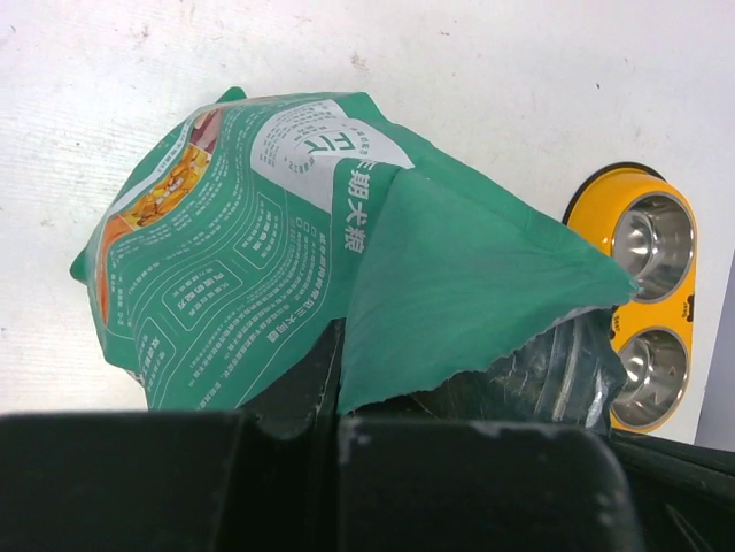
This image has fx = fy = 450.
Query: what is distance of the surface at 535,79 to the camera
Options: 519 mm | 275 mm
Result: 519 mm
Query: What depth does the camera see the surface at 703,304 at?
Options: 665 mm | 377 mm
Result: 665 mm
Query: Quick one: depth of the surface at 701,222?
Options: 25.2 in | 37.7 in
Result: 25.2 in
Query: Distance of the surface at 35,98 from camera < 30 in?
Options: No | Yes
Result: Yes
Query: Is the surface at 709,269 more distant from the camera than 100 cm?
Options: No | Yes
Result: No
